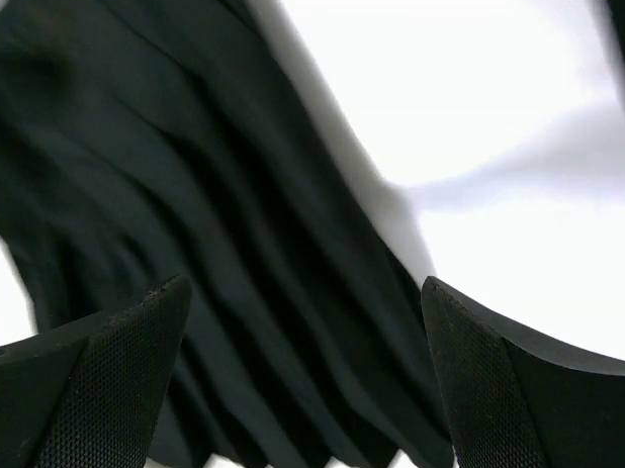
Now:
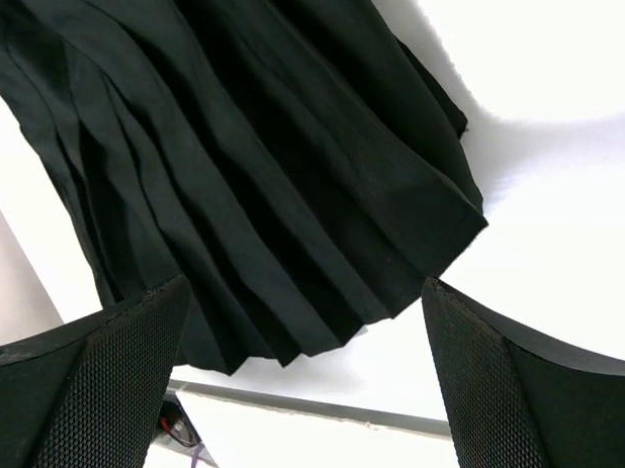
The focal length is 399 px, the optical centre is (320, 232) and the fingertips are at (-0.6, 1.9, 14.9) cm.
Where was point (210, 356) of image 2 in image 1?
[176, 454]
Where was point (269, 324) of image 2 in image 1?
[241, 438]
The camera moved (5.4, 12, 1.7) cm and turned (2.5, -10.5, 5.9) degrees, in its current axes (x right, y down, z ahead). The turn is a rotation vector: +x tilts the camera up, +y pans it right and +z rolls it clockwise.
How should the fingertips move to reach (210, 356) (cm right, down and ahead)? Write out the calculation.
In image 1: (176, 454)
Lens distortion: small
Without the rotation = (176, 454) rotated by (-2.5, 10.5, -5.9) degrees = (275, 477)
Parallax in y = 477 − 356 = 121 px
Pixels from centre = 477 − 232 = 245 px
Depth = (focal length × move down − pixels from centre × move ahead) / parallax = (399 × 12 − 245 × 1.7) / 121 = (4788 − 416.5) / 121 = 4371.5 / 121 = 36.1 cm
Right of the camera = (x − centre x) × depth / focal length = (210 − 320) × 36.1 / 399 = -10.0 cm
Down from the camera = (y − centre y) × depth / focal length = (356 − 232) × 36.1 / 399 = 11.2 cm
Offset = (right, down, depth) − fingertips = (-10.0, 11.2, 36.1) − (-0.6, 1.9, 14.9) = (-9.4, 9.3, 21.2) cm
Between the fingers? no
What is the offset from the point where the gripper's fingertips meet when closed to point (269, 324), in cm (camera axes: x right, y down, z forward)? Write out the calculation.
In image 1: (241, 438)
Lens distortion: small
Without the rotation = (241, 438) rotated by (-2.5, 10.5, -5.9) degrees = (337, 461)
Parallax in y = 461 − 324 = 137 px
Pixels from centre = 461 − 232 = 229 px
Depth = (focal length × move down − pixels from centre × move ahead) / parallax = (399 × 12 − 229 × 1.7) / 137 = (4788 − 389.3) / 137 = 4398.7 / 137 = 32.1 cm
Right of the camera = (x − centre x) × depth / focal length = (269 − 320) × 32.1 / 399 = -4.1 cm
Down from the camera = (y − centre y) × depth / focal length = (324 − 232) × 32.1 / 399 = 7.4 cm
Offset = (right, down, depth) − fingertips = (-4.1, 7.4, 32.1) − (-0.6, 1.9, 14.9) = (-3.5, 5.5, 17.2) cm
Between the fingers? no
